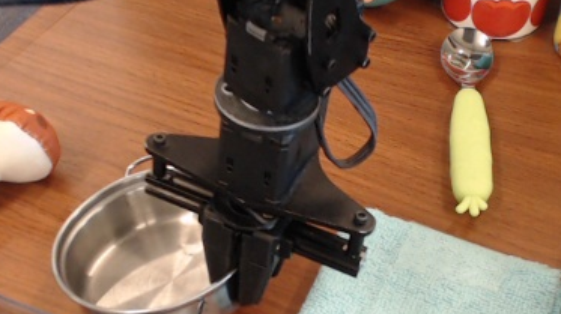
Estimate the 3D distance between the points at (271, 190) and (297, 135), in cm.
2.5
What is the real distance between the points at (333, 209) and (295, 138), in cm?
3.6
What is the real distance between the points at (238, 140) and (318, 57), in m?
0.055
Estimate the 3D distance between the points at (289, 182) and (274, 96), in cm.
5.1
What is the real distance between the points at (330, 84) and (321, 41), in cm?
2.7
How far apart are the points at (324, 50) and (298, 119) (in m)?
0.033
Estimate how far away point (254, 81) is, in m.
0.327
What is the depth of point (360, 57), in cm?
33.9
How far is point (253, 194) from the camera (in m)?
0.364
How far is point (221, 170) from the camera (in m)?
0.362
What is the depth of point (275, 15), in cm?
31.8
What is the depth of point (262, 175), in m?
0.355
